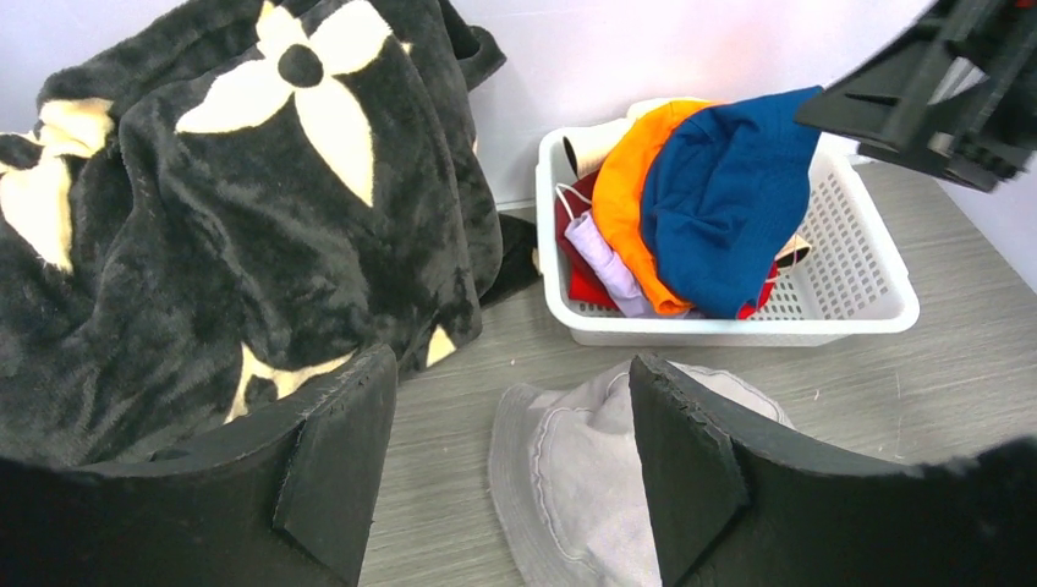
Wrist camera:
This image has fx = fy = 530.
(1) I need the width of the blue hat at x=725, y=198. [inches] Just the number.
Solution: 6.4
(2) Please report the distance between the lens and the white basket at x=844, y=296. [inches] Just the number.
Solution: 21.8
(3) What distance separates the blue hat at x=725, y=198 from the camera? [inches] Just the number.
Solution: 20.8
